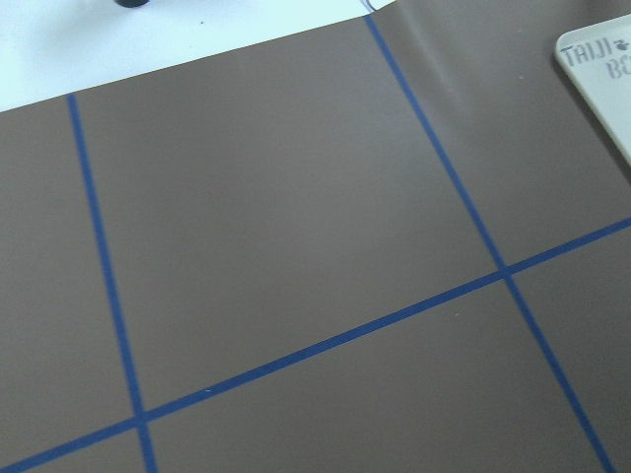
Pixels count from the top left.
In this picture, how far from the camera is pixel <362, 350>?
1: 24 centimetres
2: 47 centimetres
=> 2
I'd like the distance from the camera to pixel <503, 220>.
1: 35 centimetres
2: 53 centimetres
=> 2
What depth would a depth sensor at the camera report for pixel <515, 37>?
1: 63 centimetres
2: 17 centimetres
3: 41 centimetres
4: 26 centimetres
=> 1
